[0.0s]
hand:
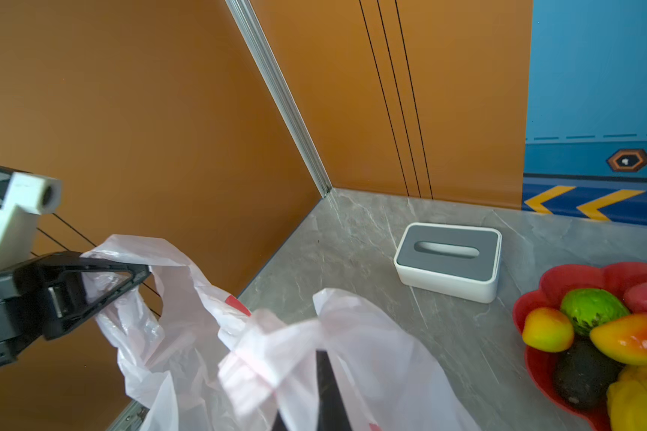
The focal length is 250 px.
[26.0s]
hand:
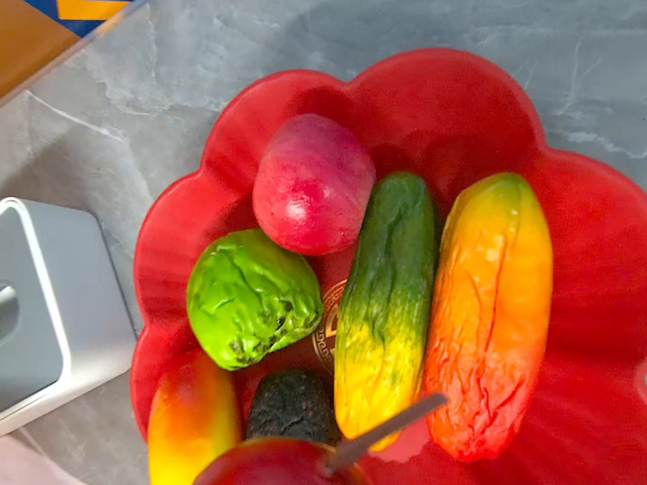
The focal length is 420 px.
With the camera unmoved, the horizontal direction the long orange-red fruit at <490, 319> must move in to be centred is left.
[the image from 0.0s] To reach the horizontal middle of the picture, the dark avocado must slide left.
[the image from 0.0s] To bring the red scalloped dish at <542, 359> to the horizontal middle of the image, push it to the left.
